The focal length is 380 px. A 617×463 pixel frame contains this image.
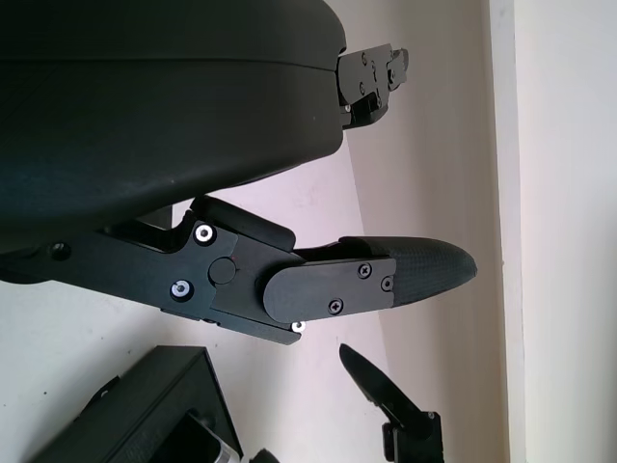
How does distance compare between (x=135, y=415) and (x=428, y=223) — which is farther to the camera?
(x=428, y=223)

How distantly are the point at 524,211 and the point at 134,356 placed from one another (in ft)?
1.587

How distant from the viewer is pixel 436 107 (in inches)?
17.70

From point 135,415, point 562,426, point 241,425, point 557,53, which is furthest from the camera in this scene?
point 562,426

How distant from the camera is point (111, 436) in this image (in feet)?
0.478

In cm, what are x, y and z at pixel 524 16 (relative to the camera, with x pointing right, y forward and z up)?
(23.7, 40.9, 23.1)

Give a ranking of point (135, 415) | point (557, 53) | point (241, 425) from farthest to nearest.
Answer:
1. point (557, 53)
2. point (241, 425)
3. point (135, 415)

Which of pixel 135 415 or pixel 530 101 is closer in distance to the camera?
pixel 135 415

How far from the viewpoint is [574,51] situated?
1.343ft

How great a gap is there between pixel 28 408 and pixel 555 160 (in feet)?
1.762

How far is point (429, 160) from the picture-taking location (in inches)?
18.78

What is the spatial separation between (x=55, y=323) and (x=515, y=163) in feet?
1.526

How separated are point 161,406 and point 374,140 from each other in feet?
1.326

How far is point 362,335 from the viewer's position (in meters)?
0.496

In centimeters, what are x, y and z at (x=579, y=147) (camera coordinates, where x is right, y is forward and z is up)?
(32.3, 44.4, 9.6)

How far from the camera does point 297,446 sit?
333 millimetres

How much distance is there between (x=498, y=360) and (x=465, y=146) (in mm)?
336

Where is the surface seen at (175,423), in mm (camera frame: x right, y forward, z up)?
(-58, 165, -86)

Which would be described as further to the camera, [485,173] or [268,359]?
[485,173]

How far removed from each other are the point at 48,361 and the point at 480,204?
47.0 centimetres

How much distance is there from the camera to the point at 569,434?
0.616 m

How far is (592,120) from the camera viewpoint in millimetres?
430

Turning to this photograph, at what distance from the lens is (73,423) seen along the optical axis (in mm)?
158
